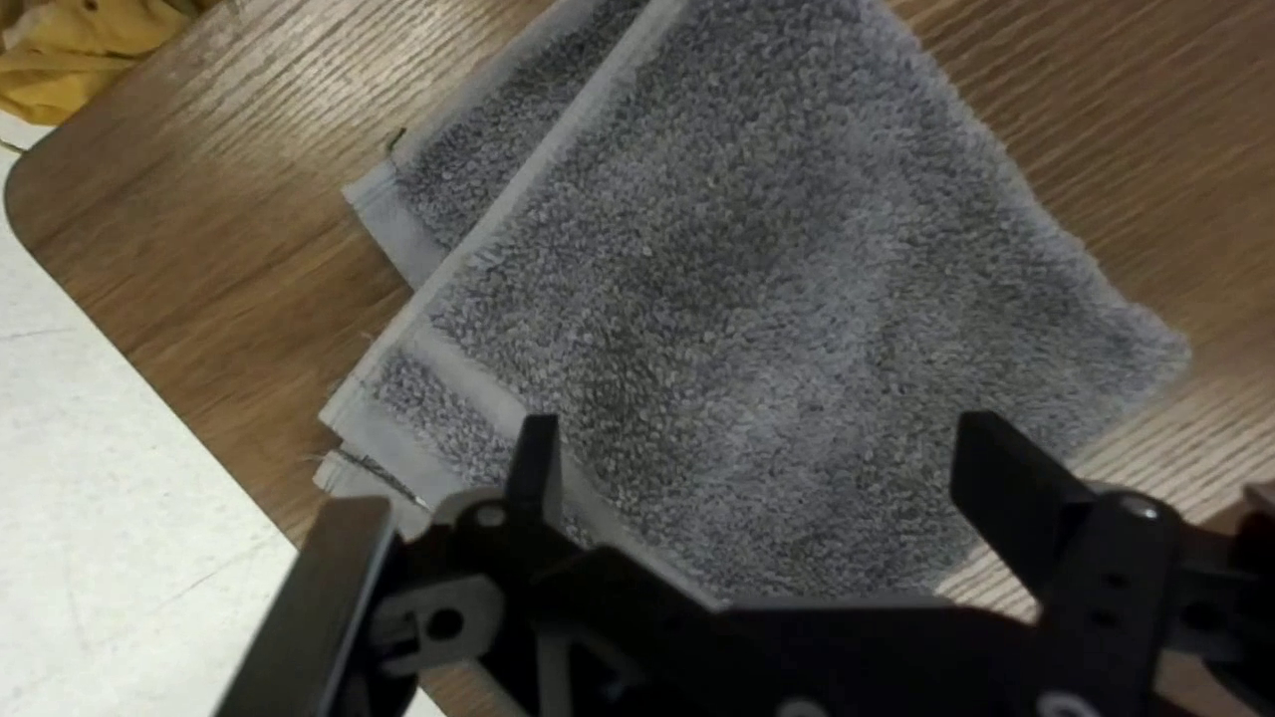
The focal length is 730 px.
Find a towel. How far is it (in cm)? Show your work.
Pixel: (768, 275)
Endpoints: (630, 538), (972, 116)
Size in the image = √((972 - 630)² + (538 - 116)²) = 543 px
Actual size ≈ 14.7 cm
Depth = focal length · actual size / size in the image = 730 · 14.7 / 543 = 19.8 cm
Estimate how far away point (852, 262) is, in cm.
19.8
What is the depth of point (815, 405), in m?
0.21
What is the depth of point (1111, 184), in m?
0.20
